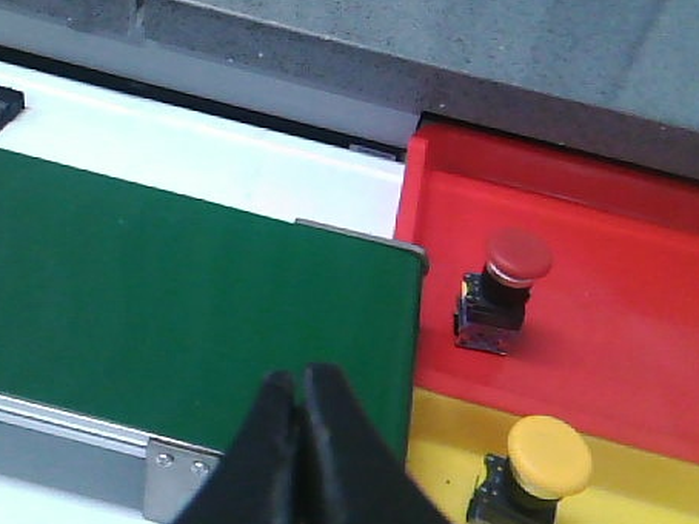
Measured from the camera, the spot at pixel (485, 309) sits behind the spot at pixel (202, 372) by 11.4 cm.
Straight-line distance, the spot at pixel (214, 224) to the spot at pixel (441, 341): 16.5 cm.
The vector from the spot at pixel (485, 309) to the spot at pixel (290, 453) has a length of 38.1 cm.
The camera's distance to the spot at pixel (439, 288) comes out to 51.6 cm.
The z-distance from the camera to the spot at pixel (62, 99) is 57.1 cm.
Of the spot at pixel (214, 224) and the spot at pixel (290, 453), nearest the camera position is the spot at pixel (290, 453).
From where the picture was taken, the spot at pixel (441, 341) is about 48.4 cm away.
